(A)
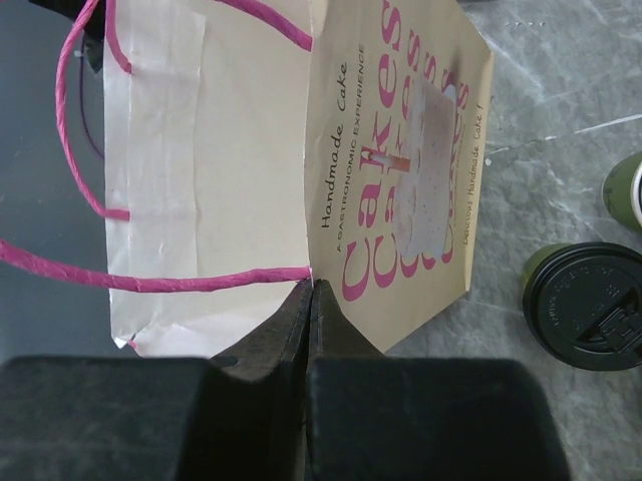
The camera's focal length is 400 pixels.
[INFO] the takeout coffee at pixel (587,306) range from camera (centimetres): 26.4
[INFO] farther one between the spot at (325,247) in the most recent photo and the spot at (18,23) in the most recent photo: spot at (18,23) in the most recent photo
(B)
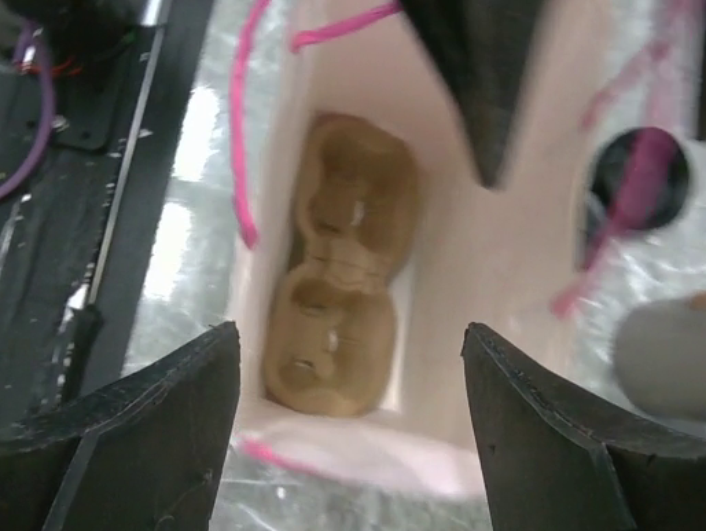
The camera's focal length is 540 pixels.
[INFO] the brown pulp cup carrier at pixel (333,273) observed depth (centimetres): 41.0
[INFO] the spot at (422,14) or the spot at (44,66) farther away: spot at (44,66)
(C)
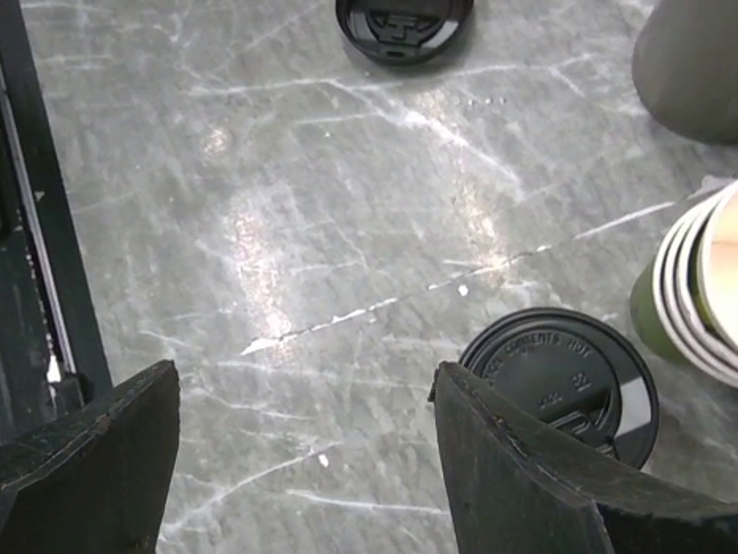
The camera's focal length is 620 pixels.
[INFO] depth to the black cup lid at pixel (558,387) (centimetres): 27.6
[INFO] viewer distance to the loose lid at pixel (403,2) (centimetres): 43.1
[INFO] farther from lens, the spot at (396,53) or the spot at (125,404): spot at (396,53)
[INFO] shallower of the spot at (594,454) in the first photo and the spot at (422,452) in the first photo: spot at (422,452) in the first photo
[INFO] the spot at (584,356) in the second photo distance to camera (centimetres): 46.6
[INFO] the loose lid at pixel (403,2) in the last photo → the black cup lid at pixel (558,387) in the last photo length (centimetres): 28.8
